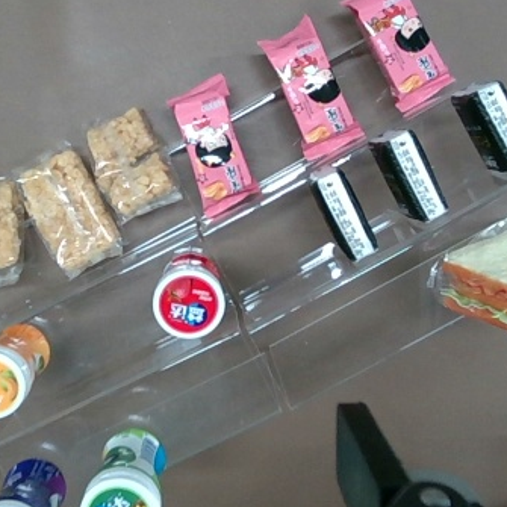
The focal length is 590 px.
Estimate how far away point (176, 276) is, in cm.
44.5
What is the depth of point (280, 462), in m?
0.630
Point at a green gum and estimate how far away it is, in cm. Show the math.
Pixel: (118, 506)
Edges: (85, 489), (162, 495)
Size in the image = √((162 − 85)² + (495 − 489)²) = 77 px
Real size ≈ 5.3 cm
Depth = focal length × real size / size in the image = 590 × 5.3 / 77 = 40.6 cm
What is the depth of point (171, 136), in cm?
60.3
